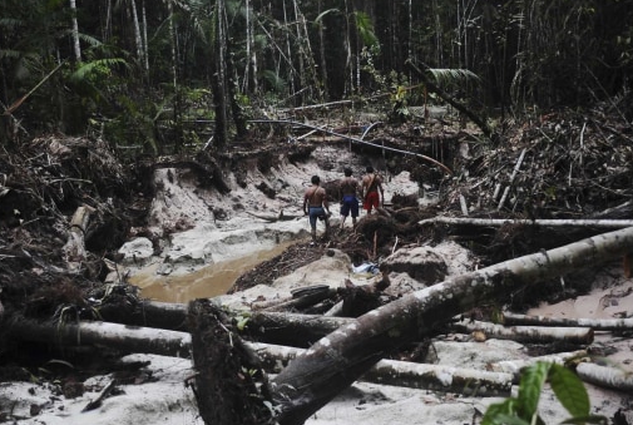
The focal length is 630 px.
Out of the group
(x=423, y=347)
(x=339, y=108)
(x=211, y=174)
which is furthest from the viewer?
(x=339, y=108)

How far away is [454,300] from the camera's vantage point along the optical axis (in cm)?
337

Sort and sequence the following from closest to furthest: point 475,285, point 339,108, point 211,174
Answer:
1. point 475,285
2. point 211,174
3. point 339,108

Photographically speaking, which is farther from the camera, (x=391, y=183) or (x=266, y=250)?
(x=391, y=183)

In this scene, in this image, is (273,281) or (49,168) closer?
(273,281)

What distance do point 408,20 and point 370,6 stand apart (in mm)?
2684

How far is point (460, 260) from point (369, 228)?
256 centimetres

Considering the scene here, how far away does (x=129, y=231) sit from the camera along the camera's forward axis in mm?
13280

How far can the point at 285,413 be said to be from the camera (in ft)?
10.2

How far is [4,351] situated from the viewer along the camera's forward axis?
5.60 meters

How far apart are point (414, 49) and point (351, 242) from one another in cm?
2047

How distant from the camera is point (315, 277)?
8.54 m

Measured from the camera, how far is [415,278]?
306 inches

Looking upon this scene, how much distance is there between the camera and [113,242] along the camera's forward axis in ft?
41.2

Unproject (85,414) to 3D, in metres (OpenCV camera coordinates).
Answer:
(-1.70, 1.49, 4.68)

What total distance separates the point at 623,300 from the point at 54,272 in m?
5.58

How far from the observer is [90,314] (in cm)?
574

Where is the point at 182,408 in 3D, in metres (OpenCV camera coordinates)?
(-1.02, 1.49, 4.80)

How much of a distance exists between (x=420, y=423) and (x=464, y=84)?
53.2 feet

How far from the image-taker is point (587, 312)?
247 inches

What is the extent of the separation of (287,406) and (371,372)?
150 centimetres

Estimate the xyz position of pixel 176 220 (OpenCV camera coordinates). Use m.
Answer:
(-3.17, 0.18, 14.39)

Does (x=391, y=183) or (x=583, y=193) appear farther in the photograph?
(x=391, y=183)
